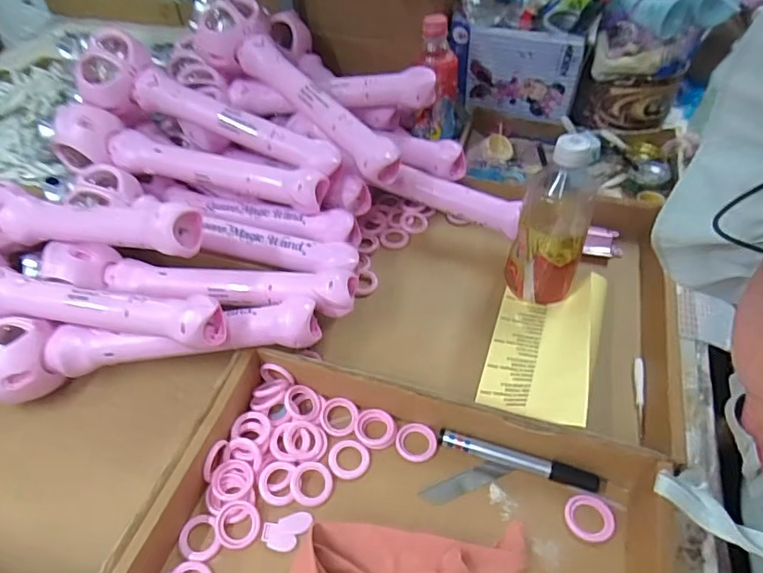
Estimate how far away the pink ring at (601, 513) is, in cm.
42.8
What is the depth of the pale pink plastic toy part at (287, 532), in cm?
43.9
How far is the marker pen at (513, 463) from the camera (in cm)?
46.3
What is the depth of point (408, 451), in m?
0.48
